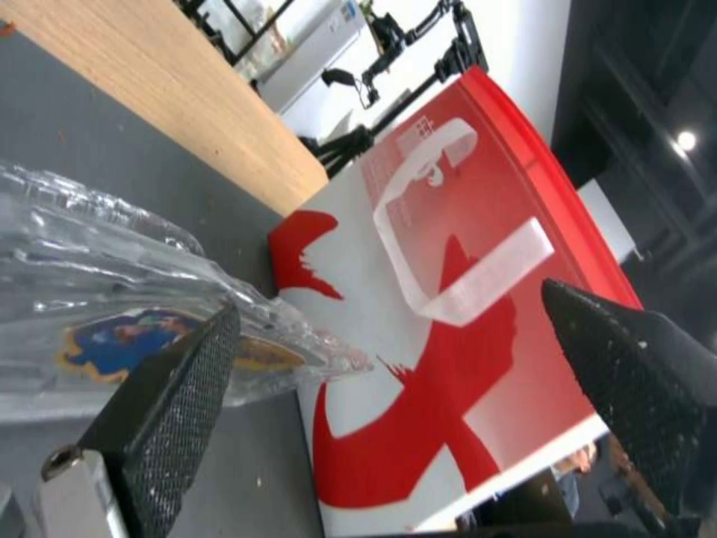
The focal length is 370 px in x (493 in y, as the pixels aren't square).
- Find the distance between the point at (445, 332) and the bag near (448, 314). Use metres. Use a full sentence. If something is missing from the image, reply "can't see it".
- The distance from the point at (445, 332) to the bag near (448, 314) is 0.040 metres.
- In three-dimensional space, how far apart are the point at (379, 412) and the point at (106, 94), in metres? Use a full sentence.
- A string stretched from the point at (379, 412) to the point at (106, 94) would measure 0.315 metres.
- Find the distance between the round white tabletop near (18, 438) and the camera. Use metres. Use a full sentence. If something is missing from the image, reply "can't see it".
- can't see it
